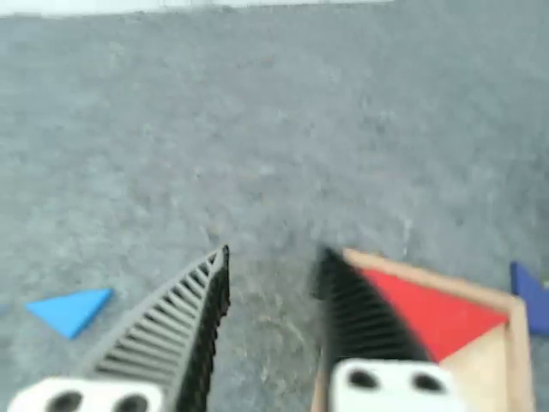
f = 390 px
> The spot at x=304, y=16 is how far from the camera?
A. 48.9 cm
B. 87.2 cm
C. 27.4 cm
C.
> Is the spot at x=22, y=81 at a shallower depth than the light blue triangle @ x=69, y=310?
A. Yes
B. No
B.
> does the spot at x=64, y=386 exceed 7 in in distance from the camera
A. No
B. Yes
A.
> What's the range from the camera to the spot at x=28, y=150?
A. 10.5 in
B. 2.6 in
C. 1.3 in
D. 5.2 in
A.
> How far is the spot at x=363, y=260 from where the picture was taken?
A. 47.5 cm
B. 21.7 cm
B.
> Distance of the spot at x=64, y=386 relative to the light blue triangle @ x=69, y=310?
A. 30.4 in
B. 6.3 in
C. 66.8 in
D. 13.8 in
B.
